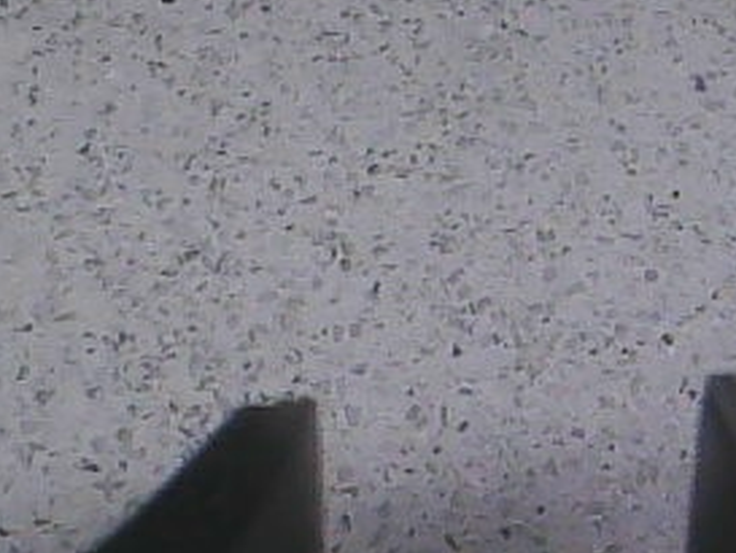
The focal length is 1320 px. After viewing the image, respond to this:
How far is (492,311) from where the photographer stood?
0.252 meters

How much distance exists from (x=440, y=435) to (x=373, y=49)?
85 mm

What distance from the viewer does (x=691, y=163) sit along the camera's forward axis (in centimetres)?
26.6

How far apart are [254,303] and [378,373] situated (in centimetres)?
2.7

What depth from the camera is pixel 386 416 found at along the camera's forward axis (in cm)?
24.4

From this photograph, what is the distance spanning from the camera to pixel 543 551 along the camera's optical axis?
0.766ft

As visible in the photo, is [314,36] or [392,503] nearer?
[392,503]

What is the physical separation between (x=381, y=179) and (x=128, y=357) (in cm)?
5.9

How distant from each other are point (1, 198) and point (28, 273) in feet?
0.057

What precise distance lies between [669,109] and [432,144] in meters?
0.051

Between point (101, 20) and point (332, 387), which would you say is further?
point (101, 20)

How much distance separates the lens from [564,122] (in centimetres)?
27.0

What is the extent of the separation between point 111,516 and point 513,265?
0.280 feet

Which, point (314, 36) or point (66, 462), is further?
point (314, 36)

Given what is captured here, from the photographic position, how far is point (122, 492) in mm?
239

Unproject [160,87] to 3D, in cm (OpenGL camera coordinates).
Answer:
(-4.2, 3.9, -27.3)

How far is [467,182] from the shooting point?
26.4cm

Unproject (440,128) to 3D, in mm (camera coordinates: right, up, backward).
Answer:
(15, 30, -269)

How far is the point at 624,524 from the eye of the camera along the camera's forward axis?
9.25 inches

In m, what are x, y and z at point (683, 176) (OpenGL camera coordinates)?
(0.064, 0.020, -0.264)

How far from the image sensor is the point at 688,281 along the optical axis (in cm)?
25.5
